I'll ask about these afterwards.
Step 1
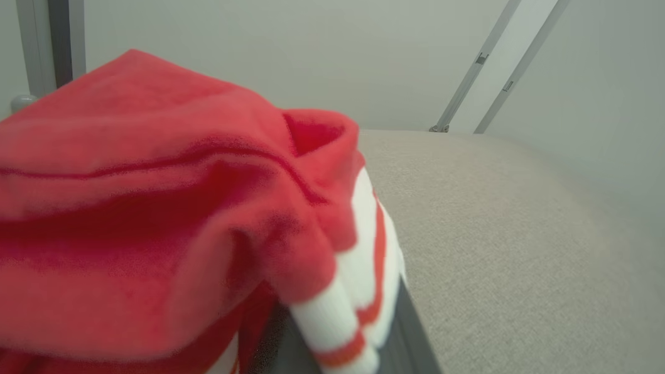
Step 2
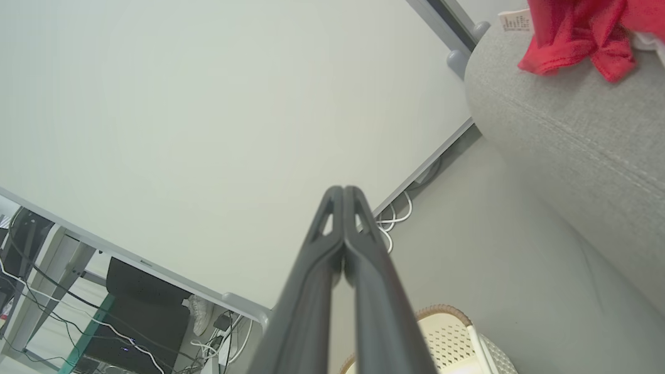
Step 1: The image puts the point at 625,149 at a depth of 73.6 cm.
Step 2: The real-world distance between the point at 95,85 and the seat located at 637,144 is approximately 87.4 cm.
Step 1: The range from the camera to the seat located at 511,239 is 33.4 cm.
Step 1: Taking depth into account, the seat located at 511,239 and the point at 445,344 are 18.6 cm apart.
